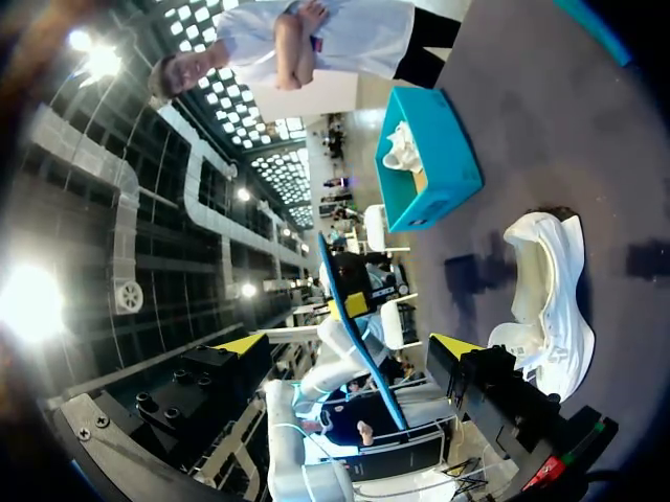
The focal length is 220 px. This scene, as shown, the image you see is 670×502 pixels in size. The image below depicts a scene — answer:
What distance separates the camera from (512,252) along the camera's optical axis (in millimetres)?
337

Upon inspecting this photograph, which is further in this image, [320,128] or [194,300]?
[320,128]

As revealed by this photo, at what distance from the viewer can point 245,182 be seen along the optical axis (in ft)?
21.712

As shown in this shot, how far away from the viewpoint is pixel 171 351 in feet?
10.071

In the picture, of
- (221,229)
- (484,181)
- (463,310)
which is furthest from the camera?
(221,229)

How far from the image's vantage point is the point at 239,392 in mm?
67

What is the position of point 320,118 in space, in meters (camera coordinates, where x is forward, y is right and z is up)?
(6.063, -0.935, 4.468)

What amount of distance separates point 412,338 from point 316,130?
6.669 m

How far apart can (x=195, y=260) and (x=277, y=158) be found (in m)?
4.348

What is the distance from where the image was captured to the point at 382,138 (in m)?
0.635

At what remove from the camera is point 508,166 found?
0.989 feet

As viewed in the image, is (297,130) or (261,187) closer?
(297,130)

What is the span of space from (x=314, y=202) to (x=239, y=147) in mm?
3380

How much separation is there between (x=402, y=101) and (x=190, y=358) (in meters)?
0.560

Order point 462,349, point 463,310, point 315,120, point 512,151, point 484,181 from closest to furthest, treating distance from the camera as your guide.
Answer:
point 462,349
point 512,151
point 484,181
point 463,310
point 315,120

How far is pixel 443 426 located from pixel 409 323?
1826 millimetres

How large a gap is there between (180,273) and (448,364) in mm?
5319

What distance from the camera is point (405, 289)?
354.5 cm

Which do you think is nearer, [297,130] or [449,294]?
[449,294]

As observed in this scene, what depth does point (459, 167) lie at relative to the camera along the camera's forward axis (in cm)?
39.0

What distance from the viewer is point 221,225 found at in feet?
17.667

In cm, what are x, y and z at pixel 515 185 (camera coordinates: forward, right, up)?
(29.5, 29.5, 12.7)

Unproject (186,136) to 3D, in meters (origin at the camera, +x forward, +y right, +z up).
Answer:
(3.789, -4.114, 3.048)
